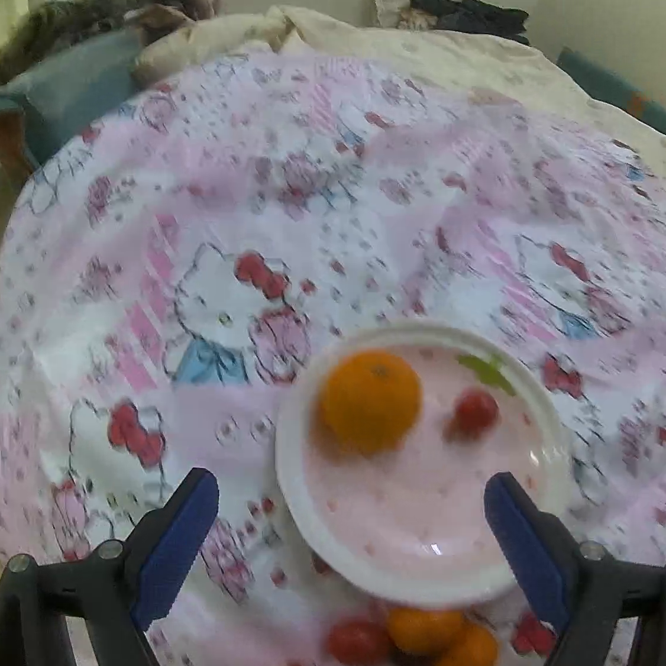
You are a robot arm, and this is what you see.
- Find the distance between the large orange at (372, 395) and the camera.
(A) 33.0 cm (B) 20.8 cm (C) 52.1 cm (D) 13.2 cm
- B
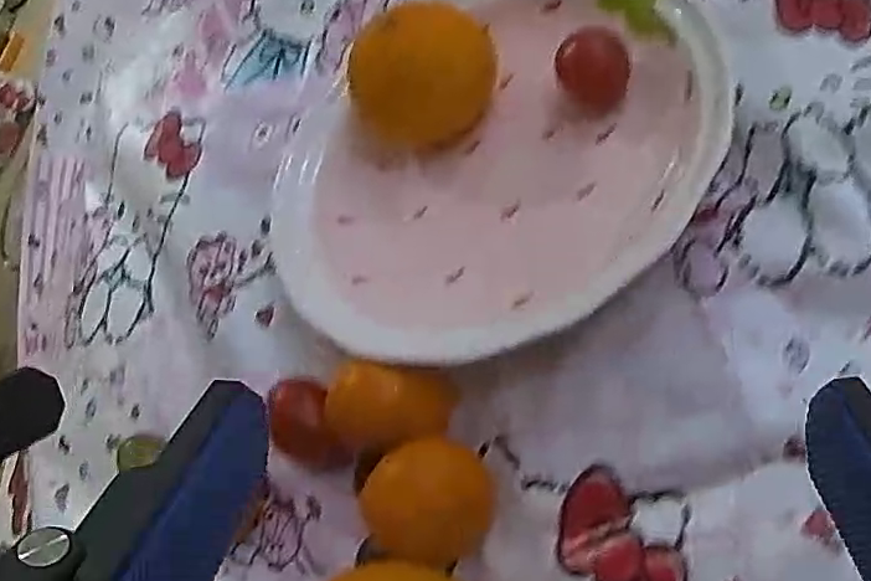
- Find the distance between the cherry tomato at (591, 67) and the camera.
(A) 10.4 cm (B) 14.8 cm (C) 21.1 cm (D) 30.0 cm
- D
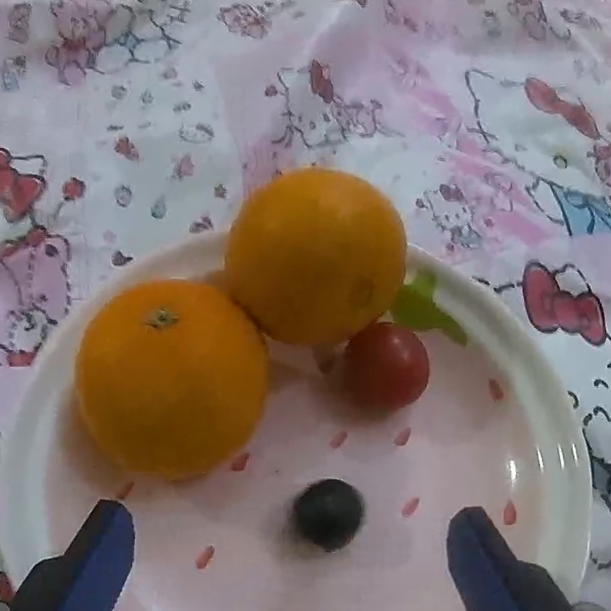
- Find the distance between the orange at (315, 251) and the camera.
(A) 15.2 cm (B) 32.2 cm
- A
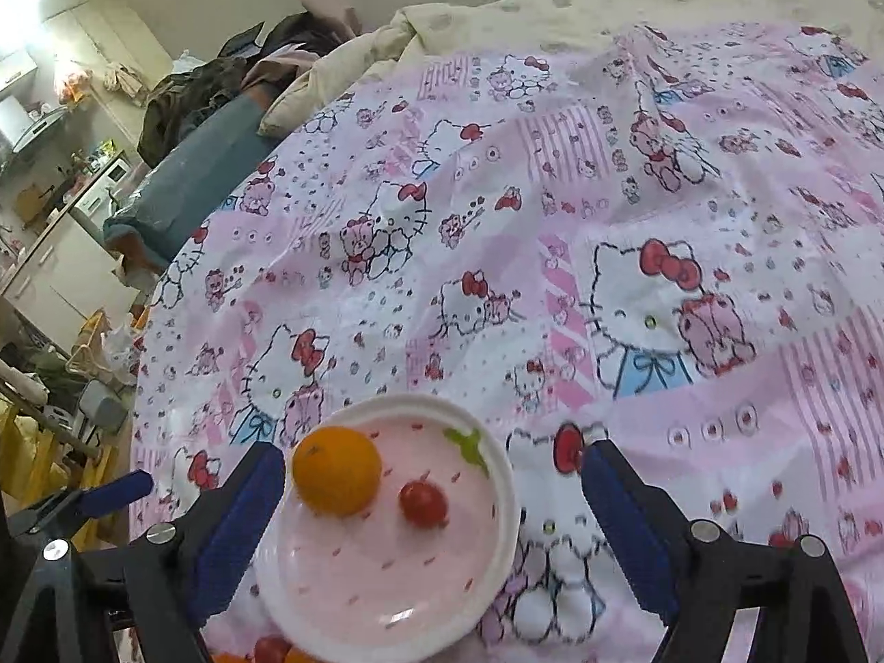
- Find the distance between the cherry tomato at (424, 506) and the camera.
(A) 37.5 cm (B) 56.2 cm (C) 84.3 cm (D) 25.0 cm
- D
